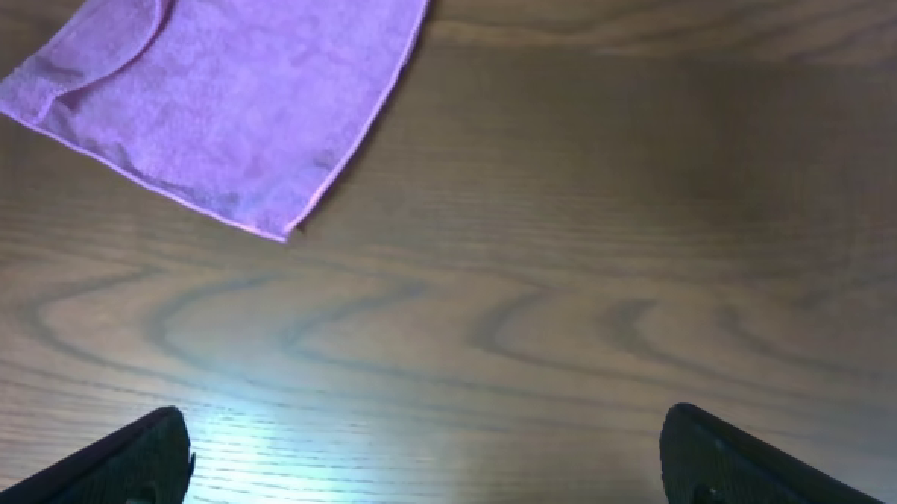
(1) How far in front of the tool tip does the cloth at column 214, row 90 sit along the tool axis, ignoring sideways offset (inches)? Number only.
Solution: 12.4
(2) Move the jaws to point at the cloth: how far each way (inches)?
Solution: 6.1 left; 1.4 up
